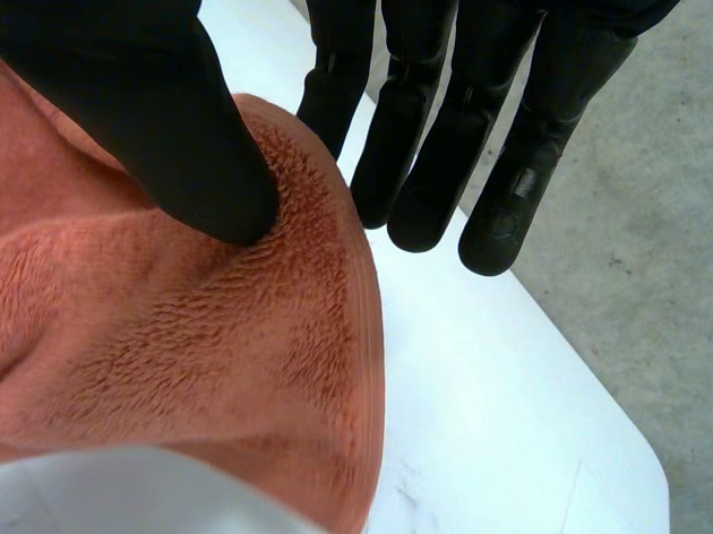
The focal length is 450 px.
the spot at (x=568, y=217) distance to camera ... 54.6 cm
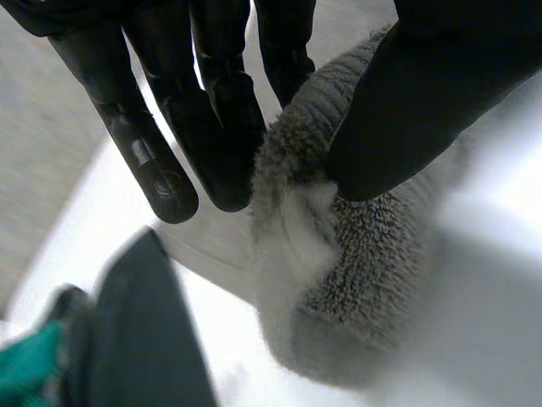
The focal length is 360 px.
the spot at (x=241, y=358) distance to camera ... 22.8 cm
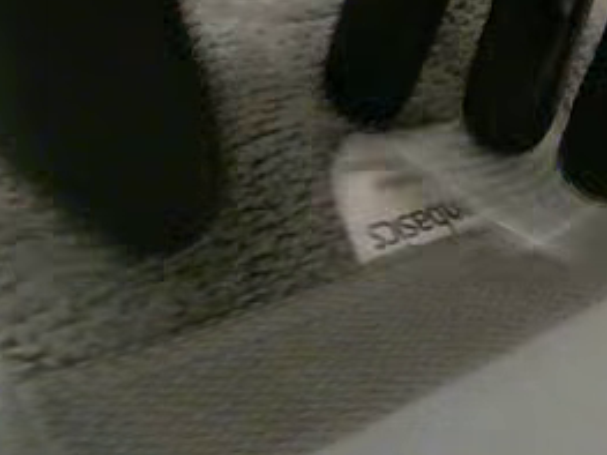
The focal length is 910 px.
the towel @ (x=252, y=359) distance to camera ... 11.7 cm
